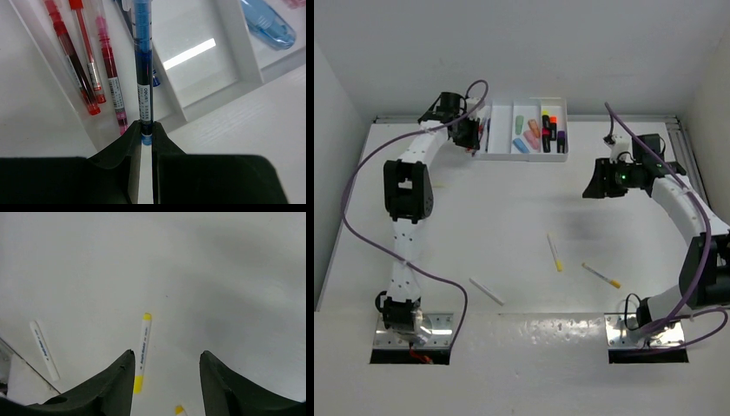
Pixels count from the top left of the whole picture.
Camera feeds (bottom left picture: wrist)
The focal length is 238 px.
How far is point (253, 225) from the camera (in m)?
0.251
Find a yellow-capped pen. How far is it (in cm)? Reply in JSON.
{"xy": [141, 351], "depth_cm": 34.2}
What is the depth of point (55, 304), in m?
0.420
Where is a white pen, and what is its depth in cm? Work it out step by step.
Position in the image: (45, 349)
Edge pixels: (32, 321), (56, 380)
Apparent span = √((56 − 32)² + (380 − 321)²) = 64 px
True span ≈ 12.3 cm
Depth = focal length × true span / apparent span = 238 × 12.3 / 64 = 45.7 cm
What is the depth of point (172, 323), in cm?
31.4
